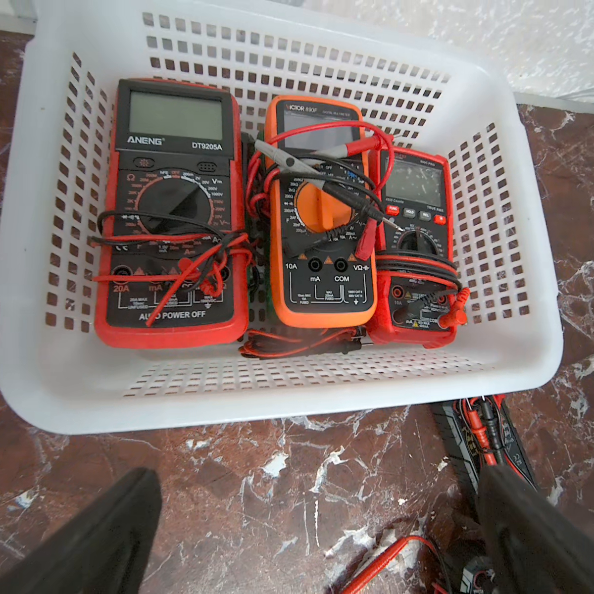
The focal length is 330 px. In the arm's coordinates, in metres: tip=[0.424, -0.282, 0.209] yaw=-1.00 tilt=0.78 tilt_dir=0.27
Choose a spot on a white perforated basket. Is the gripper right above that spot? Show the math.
White perforated basket: pixel (257, 405)
Going straight down, the gripper lands at: (250, 423)
Error right in the image ≈ -0.008 m (measured parallel to the ground, though from here the point appears right of the landing spot)
Error up in the image ≈ 0.017 m
Image right, in the arm's axes = (cos(yaw), sin(yaw)) = (cos(-1.00), sin(-1.00)) = (0.540, -0.841)
Image up, in the arm's axes = (-sin(yaw), cos(yaw)) = (0.841, 0.540)
Move = error right × image right + error up × image up = -0.008 × (0.540, -0.841) + 0.017 × (0.841, 0.540) = (0.010, 0.016) m
Target = tip + move = (0.424, -0.282) + (0.010, 0.016) = (0.434, -0.266) m
Distance to move = √(0.010² + 0.016²) = 0.019 m
Lined up (within 0.02 m)? 0.019 < 0.02, so yes
